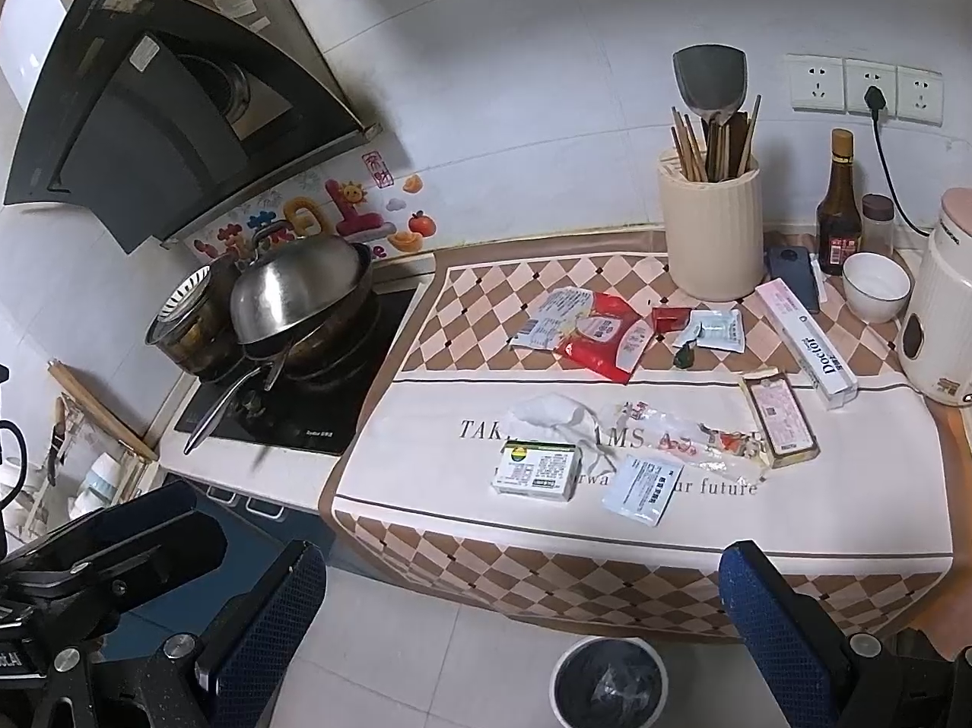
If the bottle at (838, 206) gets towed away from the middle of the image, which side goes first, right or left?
Right

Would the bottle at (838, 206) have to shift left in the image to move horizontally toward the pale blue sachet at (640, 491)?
Yes

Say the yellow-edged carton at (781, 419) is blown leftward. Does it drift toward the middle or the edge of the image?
The middle

